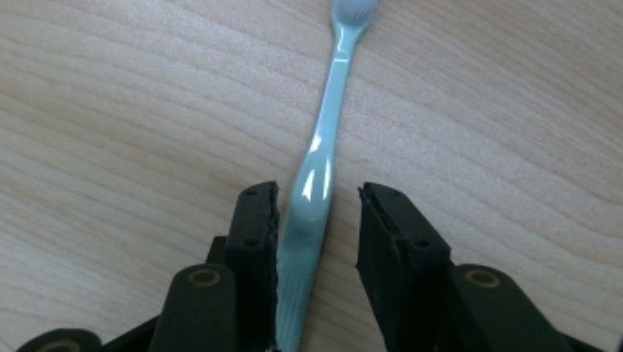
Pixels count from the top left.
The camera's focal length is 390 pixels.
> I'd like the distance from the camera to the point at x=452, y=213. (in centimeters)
around 12 cm
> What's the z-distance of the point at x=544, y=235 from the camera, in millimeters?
around 126 mm
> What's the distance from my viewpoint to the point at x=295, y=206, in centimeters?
around 11 cm
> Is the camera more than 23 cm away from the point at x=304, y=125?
no
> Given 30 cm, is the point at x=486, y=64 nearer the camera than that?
yes
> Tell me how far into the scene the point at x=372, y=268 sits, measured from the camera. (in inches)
around 3 in
